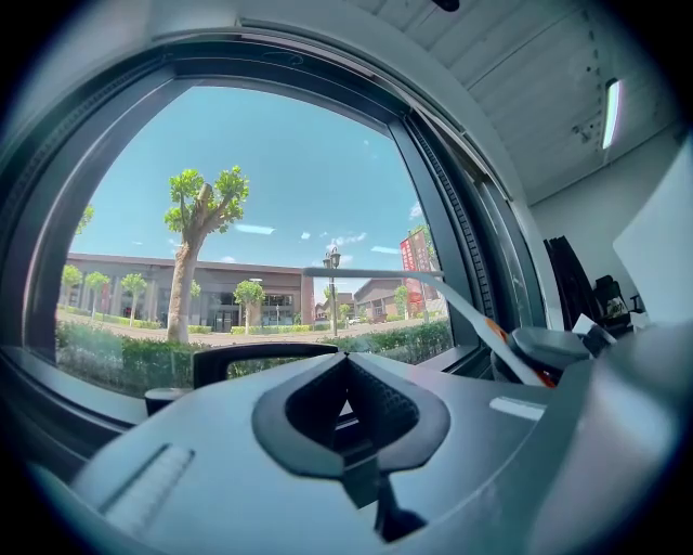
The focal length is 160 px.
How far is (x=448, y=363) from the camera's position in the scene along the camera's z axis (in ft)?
0.606

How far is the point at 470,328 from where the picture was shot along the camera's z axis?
252mm

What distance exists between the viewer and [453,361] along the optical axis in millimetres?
190
